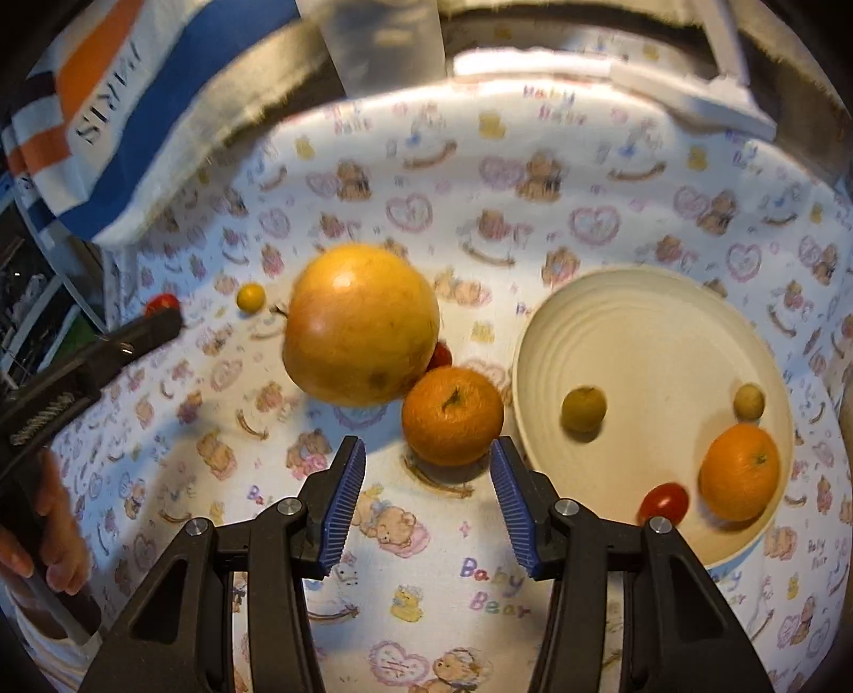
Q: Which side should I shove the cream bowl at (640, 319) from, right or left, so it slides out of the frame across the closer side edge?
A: left
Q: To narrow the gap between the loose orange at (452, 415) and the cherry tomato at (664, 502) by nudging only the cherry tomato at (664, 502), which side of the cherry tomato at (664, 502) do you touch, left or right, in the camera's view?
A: right
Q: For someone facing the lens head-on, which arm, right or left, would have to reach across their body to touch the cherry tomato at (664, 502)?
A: right
